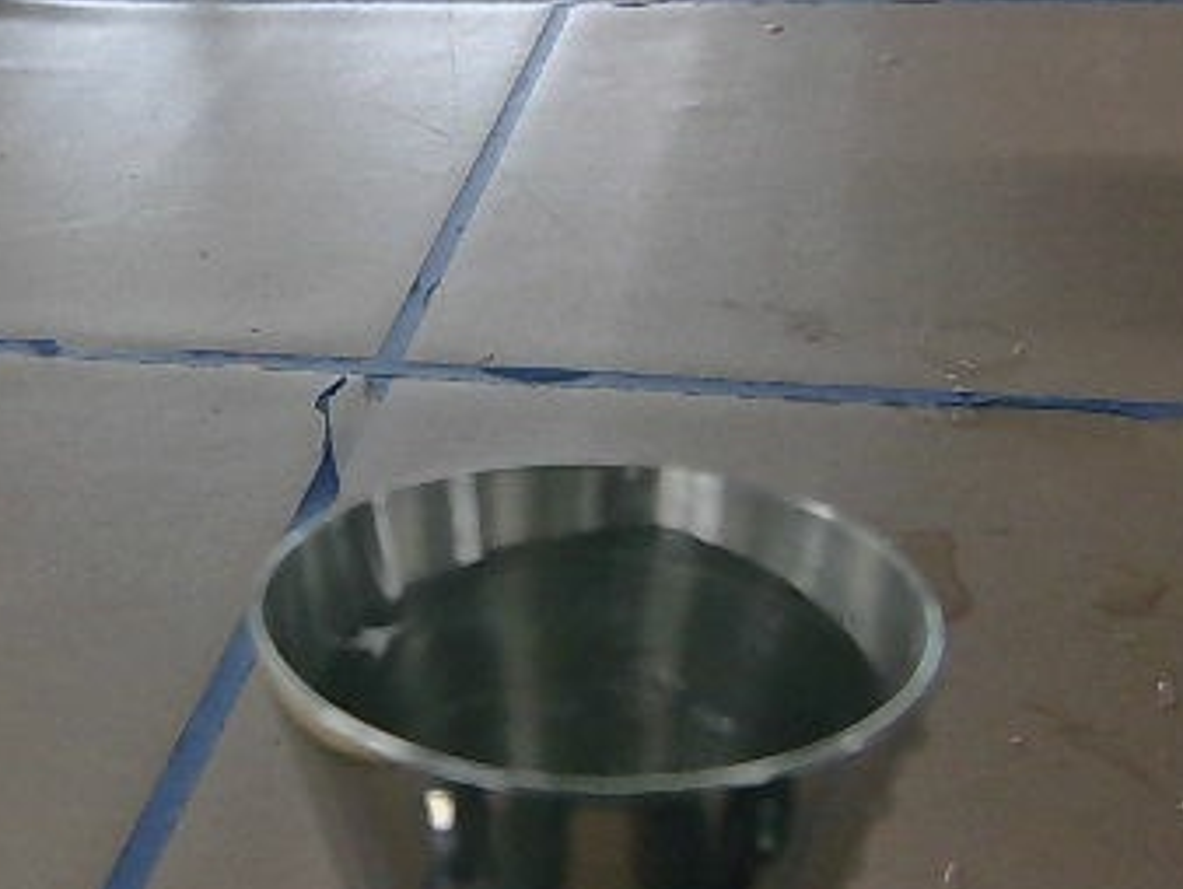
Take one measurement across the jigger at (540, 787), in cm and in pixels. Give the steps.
Actual size ~ 4.9 cm
Edge pixels: (309, 787), (883, 787)
Size in pixels = 883 - 309 = 574 px
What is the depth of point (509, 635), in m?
0.162
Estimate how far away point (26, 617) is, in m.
0.484
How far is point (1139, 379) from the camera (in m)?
0.548
